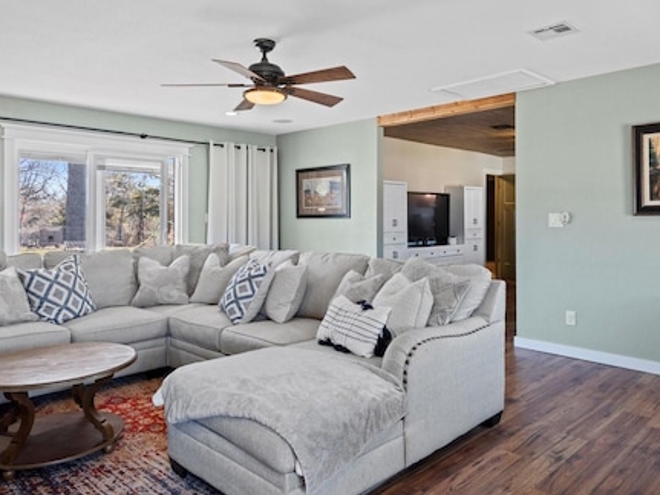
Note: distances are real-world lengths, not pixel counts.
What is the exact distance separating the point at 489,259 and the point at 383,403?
736 cm

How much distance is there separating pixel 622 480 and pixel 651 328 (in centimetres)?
202

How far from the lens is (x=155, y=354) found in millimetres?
4104

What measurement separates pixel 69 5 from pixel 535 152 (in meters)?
3.86

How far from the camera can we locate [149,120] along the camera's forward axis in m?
6.16

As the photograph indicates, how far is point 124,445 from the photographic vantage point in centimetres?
290

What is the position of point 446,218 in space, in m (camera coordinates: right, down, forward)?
(1.86, -0.47, 8.01)

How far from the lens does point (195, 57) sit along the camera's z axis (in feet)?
12.4

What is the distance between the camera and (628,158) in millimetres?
4064

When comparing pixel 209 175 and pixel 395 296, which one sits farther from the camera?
pixel 209 175

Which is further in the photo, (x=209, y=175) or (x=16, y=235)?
(x=209, y=175)

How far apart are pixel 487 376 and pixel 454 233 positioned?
5560 millimetres

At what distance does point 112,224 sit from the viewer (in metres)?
6.03

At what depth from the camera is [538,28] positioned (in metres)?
3.11

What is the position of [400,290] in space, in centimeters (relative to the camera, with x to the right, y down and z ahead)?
(40, 24, 287)

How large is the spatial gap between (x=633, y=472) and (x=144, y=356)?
3287 mm

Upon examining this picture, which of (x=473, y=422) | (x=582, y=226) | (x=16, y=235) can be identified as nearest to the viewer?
(x=473, y=422)

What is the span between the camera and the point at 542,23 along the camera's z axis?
3.03 meters

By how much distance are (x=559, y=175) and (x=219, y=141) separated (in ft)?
14.1

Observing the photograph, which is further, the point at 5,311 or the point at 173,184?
the point at 173,184

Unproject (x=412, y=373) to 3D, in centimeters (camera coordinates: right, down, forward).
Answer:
(39, 58, 240)

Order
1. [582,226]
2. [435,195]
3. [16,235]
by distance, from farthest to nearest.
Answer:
[435,195] → [16,235] → [582,226]

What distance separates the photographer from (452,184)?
834cm
